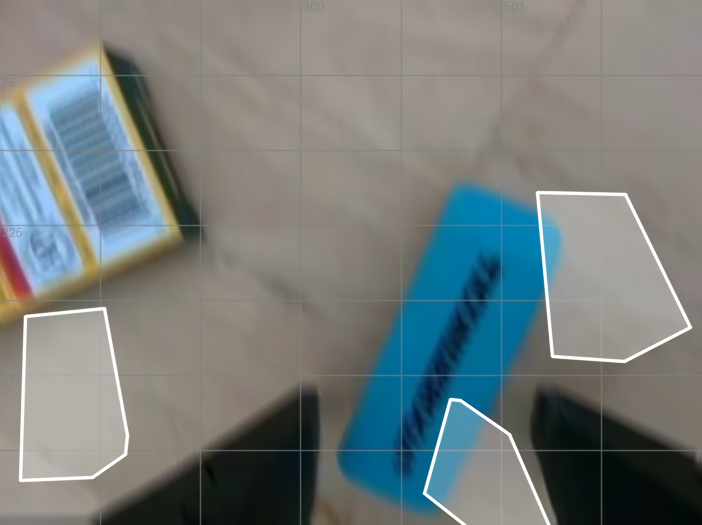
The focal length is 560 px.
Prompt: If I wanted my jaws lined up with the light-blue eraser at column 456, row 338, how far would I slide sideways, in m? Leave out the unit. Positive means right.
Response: 0.004

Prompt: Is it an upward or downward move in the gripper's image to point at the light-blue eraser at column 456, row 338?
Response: up

